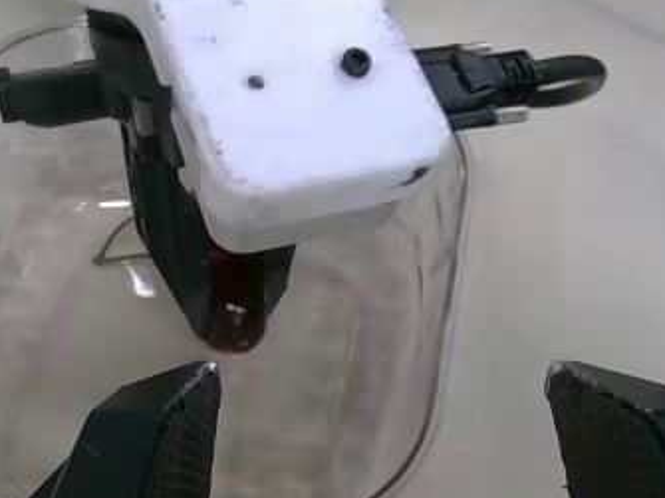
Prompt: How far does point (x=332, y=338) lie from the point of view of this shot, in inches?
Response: 10.4

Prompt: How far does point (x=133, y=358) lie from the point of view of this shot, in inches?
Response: 10.1

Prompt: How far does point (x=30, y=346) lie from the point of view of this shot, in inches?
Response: 10.2

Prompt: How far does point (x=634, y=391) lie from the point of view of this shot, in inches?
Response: 3.2

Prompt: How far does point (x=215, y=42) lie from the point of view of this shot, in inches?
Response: 5.3

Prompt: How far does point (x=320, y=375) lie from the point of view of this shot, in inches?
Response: 10.0

